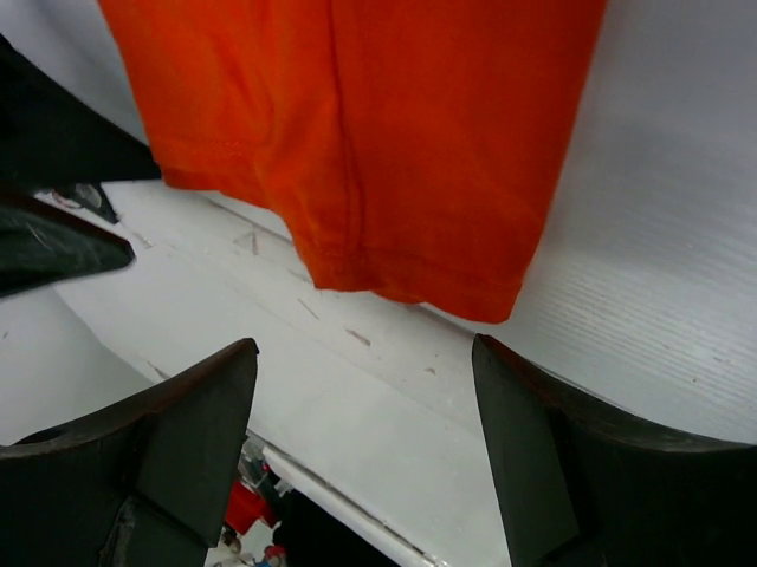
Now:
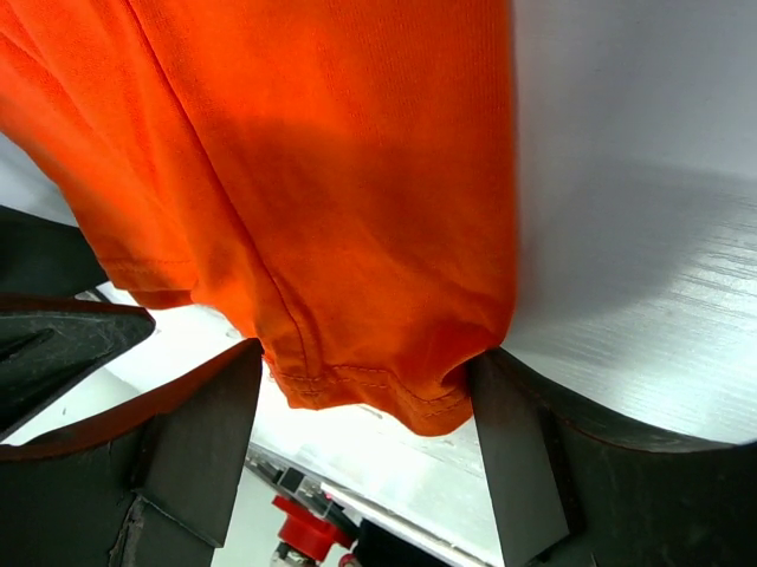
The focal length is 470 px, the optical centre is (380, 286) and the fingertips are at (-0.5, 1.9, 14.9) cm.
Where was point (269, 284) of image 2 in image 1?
[339, 145]
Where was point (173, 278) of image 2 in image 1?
[217, 160]
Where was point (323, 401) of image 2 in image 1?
[350, 282]
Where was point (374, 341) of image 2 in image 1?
[414, 228]
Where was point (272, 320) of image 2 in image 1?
[328, 187]
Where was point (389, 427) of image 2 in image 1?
[373, 355]
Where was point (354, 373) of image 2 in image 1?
[383, 259]
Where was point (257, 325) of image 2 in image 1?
[309, 193]
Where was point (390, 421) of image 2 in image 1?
[379, 346]
